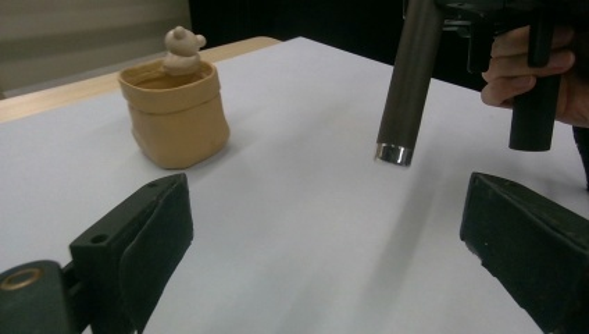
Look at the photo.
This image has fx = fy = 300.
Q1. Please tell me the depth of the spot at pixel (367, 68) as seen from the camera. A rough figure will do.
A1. About 52 centimeters

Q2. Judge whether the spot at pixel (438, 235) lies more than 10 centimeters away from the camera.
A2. Yes

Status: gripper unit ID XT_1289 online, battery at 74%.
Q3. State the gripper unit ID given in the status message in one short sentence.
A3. The gripper unit ID is XT_1289.

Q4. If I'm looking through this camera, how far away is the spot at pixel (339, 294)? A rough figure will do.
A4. About 19 centimeters

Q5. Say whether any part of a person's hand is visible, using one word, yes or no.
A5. Yes

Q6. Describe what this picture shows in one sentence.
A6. A tan pot-like container with a small pale figure at its rim stands on a white tabletop, with dark gripper jaws at the photo's edges and a hand near dark tubular equipment at the upper right.

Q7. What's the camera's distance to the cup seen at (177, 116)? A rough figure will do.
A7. About 23 centimeters

